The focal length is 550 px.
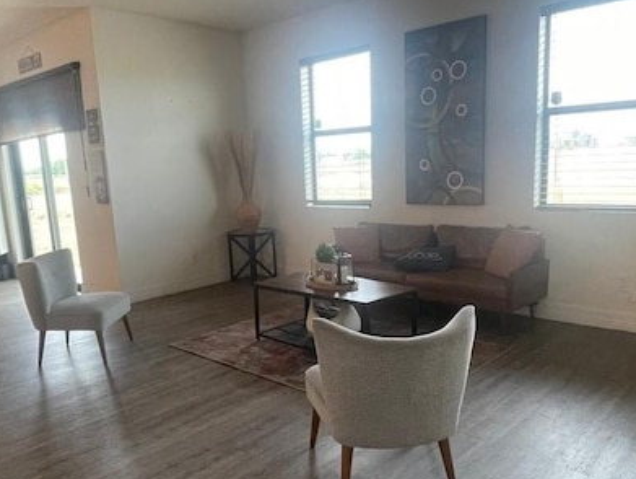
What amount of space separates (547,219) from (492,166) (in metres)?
0.66

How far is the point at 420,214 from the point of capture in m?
5.46

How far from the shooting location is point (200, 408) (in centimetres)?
319

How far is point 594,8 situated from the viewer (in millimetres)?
4360

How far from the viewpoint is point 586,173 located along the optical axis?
451 centimetres

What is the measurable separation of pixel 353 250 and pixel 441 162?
3.81 feet

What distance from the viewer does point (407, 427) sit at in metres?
2.15

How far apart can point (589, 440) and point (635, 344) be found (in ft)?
5.42

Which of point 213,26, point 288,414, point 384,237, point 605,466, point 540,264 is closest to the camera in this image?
point 605,466

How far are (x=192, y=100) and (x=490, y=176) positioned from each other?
3.46m

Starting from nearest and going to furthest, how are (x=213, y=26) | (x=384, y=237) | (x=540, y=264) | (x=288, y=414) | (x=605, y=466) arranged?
(x=605, y=466) → (x=288, y=414) → (x=540, y=264) → (x=384, y=237) → (x=213, y=26)

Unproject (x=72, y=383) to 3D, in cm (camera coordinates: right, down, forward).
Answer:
(-169, 99, 366)

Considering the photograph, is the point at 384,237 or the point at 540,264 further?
the point at 384,237

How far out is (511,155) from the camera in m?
4.82

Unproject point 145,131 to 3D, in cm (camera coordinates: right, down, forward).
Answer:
(-187, -116, 596)

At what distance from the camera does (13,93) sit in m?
6.87

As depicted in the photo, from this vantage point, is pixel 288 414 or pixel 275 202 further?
pixel 275 202

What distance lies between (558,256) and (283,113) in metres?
3.50

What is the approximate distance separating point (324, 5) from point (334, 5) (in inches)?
4.0

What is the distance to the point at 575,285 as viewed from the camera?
15.0 ft

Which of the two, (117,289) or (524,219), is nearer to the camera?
(524,219)

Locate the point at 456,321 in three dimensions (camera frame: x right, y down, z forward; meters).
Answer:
(0.55, 0.33, 2.17)

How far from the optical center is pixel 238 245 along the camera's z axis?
675 centimetres
